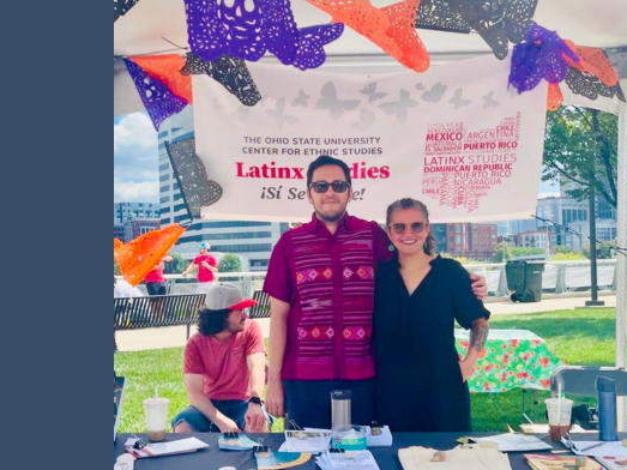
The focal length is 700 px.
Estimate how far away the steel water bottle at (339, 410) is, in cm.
257.1
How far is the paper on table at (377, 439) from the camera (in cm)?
227.0
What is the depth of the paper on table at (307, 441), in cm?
228.4
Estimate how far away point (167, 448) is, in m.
2.242
